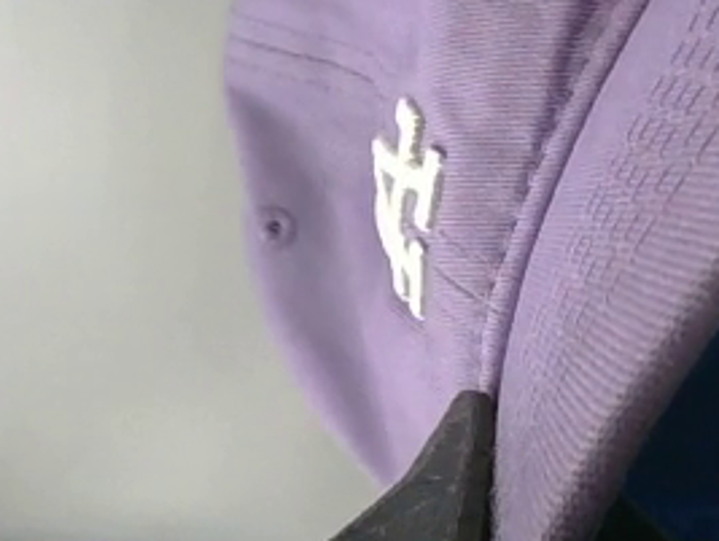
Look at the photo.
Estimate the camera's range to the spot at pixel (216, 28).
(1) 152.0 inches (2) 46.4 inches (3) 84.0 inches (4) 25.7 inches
(4)

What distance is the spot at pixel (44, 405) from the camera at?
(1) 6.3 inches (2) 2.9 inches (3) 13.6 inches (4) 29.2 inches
(4)

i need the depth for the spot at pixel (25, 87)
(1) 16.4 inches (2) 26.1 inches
(2)

